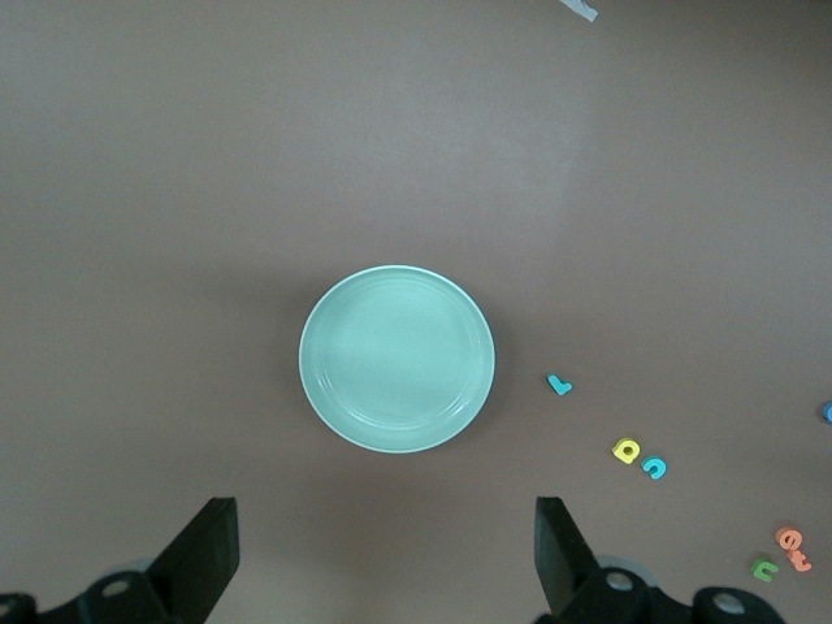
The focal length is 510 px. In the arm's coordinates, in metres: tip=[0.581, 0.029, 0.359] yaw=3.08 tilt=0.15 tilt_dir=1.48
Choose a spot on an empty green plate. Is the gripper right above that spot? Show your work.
Empty green plate: at (398, 359)
Going straight down, the gripper lands at: (411, 294)
Offset right in the image ~ -0.015 m
Offset up in the image ~ -0.068 m
Image right, in the arm's axes = (cos(yaw), sin(yaw)) = (cos(3.08), sin(3.08)) = (-0.998, 0.062)
Image up, in the arm's axes = (-sin(yaw), cos(yaw)) = (-0.062, -0.998)
Move = offset right * image right + offset up * image up = -0.015 * (-0.998, 0.062) + (-0.068) * (-0.062, -0.998) = (0.019, 0.067) m
Goal = tip + move = (0.581, 0.029) + (0.019, 0.067) = (0.600, 0.096) m
Distance to move = sqrt(0.019**2 + 0.067**2) = 0.070 m
Lined up (within 0.02 m)? 0.070 >= 0.02, so no
